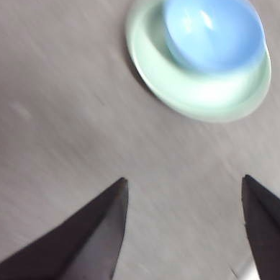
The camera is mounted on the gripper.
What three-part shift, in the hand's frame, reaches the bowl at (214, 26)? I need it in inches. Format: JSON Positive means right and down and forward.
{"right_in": 1.5, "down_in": -0.7, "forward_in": 14.6}
